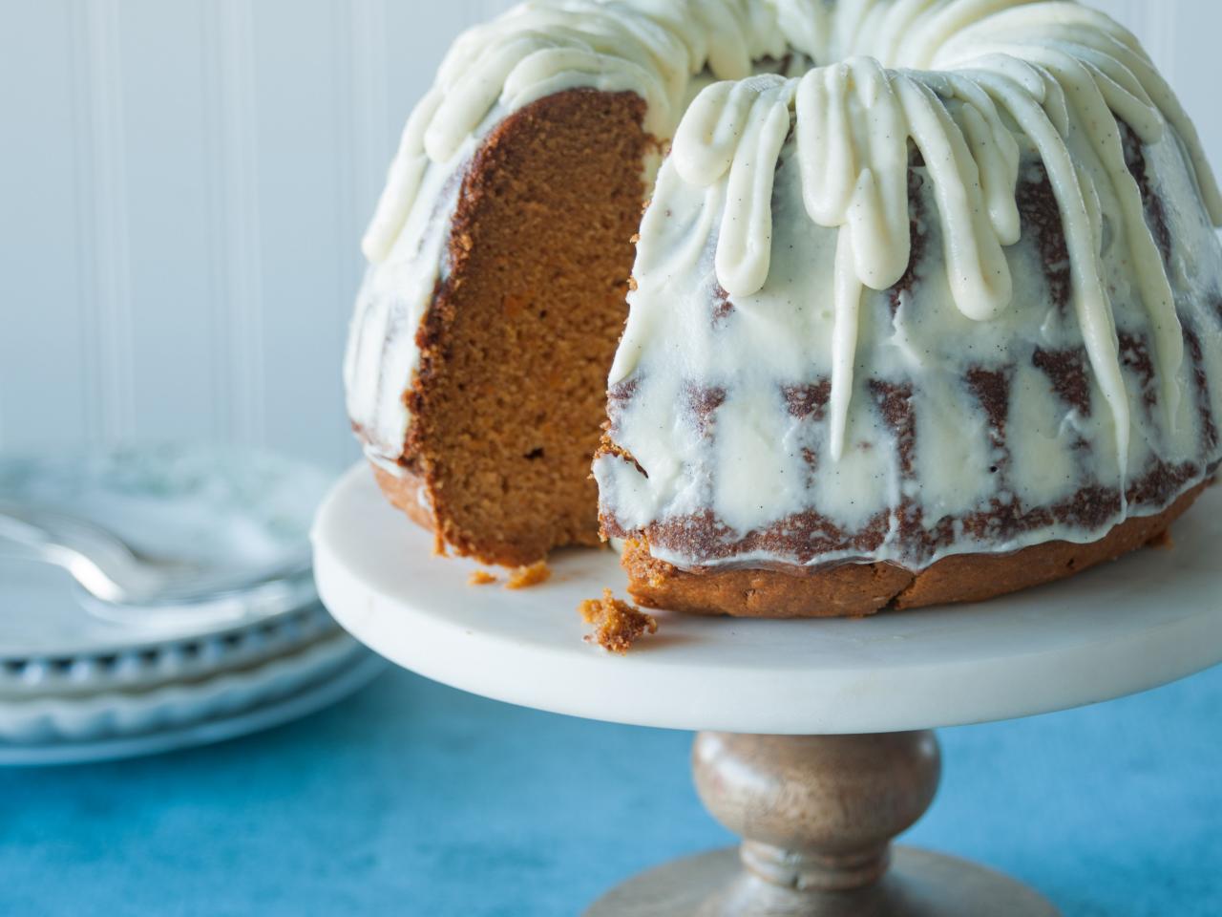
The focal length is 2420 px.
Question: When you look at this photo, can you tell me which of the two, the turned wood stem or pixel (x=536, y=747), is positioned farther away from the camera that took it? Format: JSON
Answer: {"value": "pixel (x=536, y=747)"}

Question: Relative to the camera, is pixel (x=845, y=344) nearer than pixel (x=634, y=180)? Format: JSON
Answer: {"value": true}

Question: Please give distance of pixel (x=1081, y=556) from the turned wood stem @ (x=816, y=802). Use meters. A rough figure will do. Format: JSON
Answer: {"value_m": 0.10}

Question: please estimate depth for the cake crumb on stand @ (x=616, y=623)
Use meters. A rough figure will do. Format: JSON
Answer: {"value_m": 0.57}

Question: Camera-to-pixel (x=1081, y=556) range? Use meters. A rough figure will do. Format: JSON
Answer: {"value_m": 0.59}

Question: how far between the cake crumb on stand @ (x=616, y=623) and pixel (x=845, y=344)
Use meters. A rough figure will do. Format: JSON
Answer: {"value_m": 0.08}

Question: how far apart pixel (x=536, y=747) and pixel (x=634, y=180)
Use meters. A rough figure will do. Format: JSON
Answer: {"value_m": 0.26}

